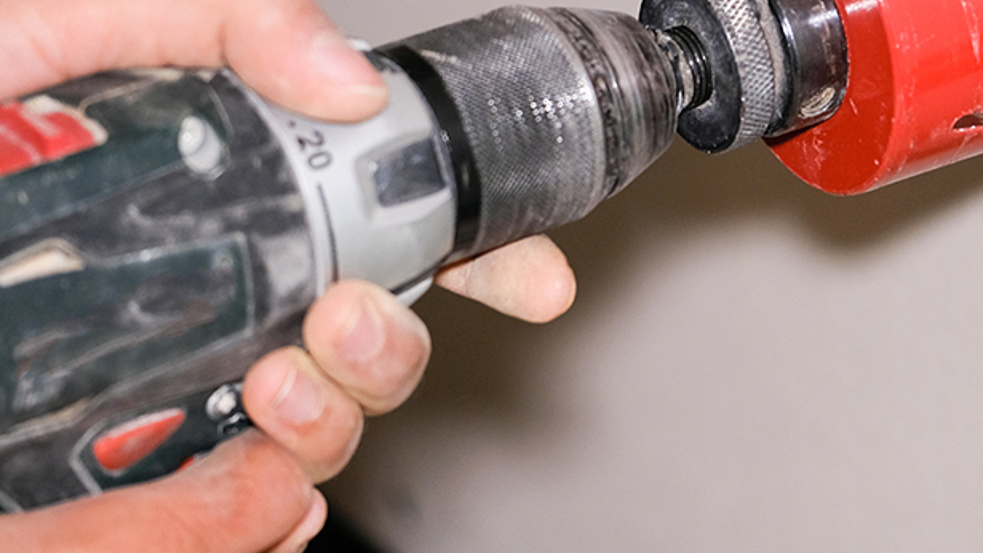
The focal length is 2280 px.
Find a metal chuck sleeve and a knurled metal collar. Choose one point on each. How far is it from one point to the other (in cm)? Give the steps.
Metal chuck sleeve: pixel (542, 114), depth ≈ 44.0 cm
Knurled metal collar: pixel (744, 45), depth ≈ 45.4 cm
Difference in the image plane ≈ 4.1 cm
Depth difference = 45.4 - 44.0 = 1.4 cm
Distance = √(difference in the image plane² + depth difference²) = √(4.1² + 1.4²) = 4.3 cm
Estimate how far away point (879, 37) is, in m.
0.45
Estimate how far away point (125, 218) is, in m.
0.42
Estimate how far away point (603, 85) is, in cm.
44.3
